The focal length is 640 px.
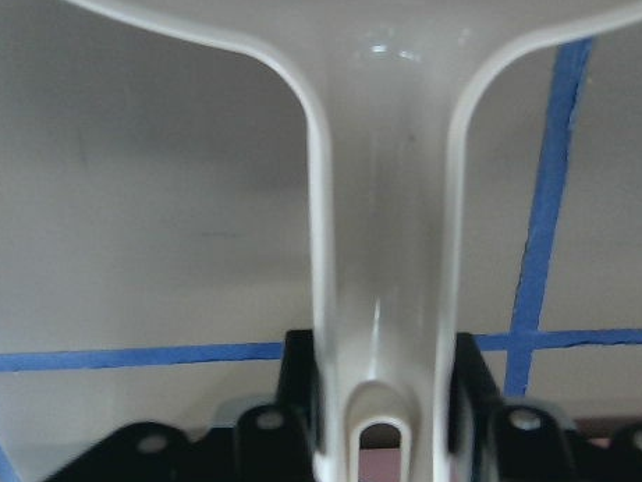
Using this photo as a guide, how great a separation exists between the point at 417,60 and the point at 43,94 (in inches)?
4.44

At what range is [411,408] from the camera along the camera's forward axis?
0.505 ft

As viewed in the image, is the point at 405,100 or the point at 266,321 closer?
the point at 405,100

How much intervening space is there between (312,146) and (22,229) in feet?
0.410

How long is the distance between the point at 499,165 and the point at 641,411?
0.447 ft

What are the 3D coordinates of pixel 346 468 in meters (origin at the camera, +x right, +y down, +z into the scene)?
(0.006, 0.055, 0.158)

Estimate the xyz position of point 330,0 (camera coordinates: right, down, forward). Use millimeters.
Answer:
(2, -56, 149)

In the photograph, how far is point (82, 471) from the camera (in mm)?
96

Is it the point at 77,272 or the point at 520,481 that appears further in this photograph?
the point at 77,272

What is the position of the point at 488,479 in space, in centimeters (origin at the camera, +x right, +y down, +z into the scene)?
(2.7, 3.9, 10.6)

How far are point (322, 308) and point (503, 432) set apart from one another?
0.054 metres

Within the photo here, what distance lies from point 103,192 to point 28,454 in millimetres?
142

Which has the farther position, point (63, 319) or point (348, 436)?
point (63, 319)

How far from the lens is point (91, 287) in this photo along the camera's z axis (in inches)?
9.08

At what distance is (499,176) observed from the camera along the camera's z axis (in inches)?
8.23

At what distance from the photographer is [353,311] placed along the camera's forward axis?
0.158 m

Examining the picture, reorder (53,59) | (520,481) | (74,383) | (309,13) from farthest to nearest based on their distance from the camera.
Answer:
(74,383) → (53,59) → (309,13) → (520,481)

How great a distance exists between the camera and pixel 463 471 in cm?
12.9

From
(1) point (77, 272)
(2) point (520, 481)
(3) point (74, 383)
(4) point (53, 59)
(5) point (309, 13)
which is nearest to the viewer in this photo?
(2) point (520, 481)

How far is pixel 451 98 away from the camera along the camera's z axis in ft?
0.471

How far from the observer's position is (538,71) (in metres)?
0.191

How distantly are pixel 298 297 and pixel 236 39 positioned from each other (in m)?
0.115

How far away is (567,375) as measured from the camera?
0.837ft
